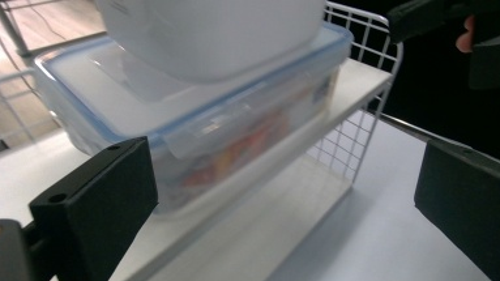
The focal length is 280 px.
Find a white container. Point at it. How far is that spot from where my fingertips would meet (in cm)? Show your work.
Where the fingertips would meet: pixel (291, 161), depth ~ 11.2 cm
White container: pixel (204, 39), depth ~ 12.8 cm
Forward = object depth - fingertip depth = 12.8 - 11.2 = 1.6 cm
Right of the fingertips ~ -3.8 cm
Down from the fingertips ~ -5.5 cm
Total distance = sqrt(forward**2 + right**2 + down**2) = sqrt(1.6**2 + (-3.8)**2 + (-5.5)**2) = 6.9 cm
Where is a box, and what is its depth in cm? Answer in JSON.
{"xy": [212, 124], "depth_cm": 14.5}
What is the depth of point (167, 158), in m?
0.139
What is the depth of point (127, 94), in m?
0.148
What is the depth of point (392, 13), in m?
0.212
